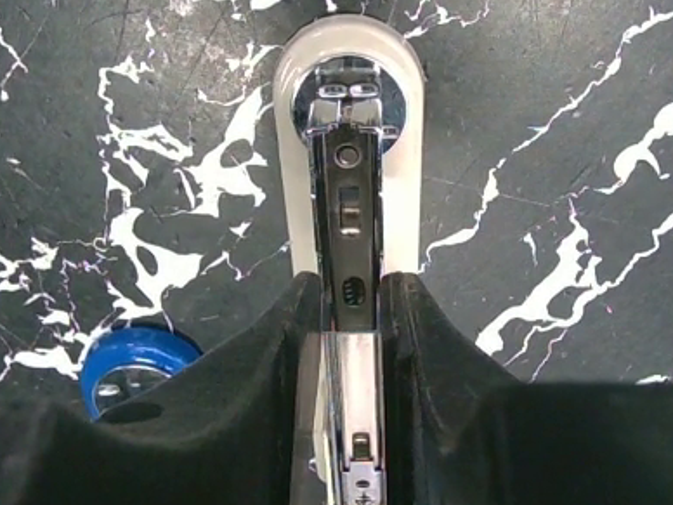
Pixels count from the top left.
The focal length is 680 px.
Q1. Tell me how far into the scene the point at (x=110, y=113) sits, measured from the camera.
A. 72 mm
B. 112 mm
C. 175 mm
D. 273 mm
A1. C

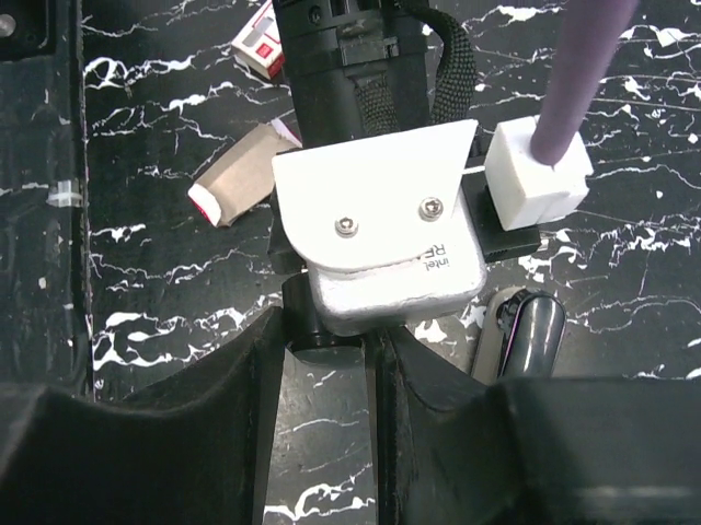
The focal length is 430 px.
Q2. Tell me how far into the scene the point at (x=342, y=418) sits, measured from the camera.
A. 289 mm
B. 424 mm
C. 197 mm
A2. A

